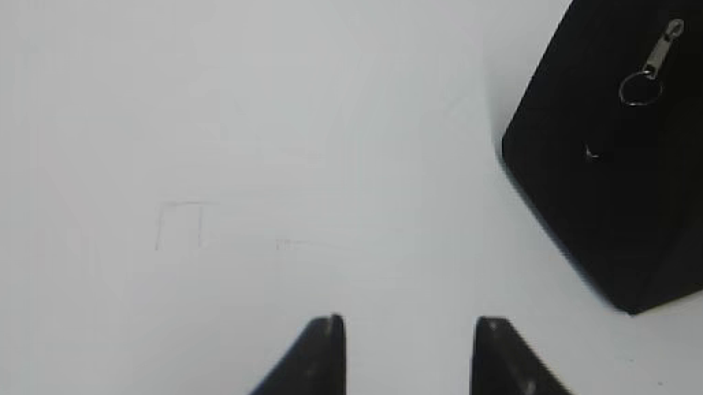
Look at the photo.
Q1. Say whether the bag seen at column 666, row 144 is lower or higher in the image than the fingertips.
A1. Higher

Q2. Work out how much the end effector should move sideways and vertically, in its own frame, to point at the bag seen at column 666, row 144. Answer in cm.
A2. Right by 14.1 cm / down by 3.3 cm

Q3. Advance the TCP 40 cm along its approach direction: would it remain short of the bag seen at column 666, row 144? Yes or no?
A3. No

